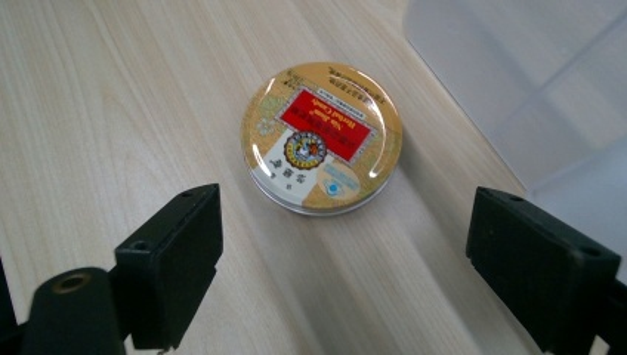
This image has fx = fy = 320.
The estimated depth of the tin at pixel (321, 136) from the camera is 13.9 centimeters.
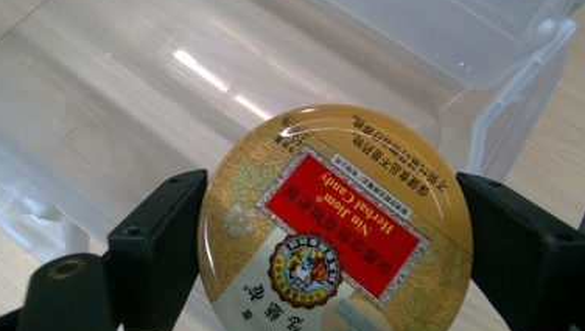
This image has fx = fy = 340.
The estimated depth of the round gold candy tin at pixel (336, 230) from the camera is 7.9 centimeters.
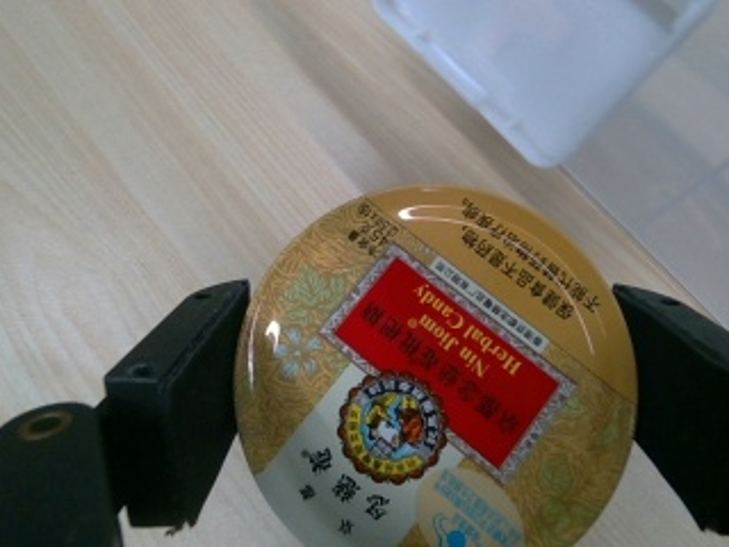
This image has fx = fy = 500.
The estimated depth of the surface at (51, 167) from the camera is 17.6 centimeters.
